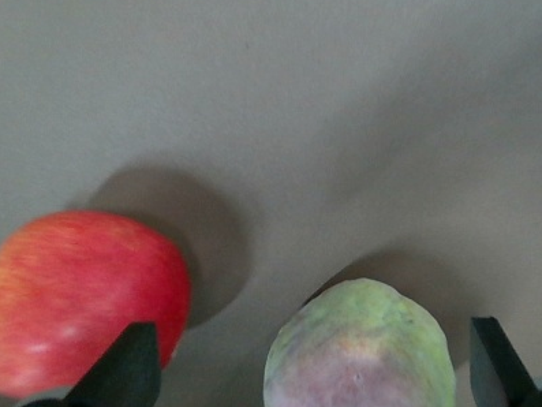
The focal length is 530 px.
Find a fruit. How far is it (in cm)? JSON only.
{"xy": [361, 380], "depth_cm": 17.4}
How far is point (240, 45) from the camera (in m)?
0.223
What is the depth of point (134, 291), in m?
0.192
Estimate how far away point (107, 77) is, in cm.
22.9
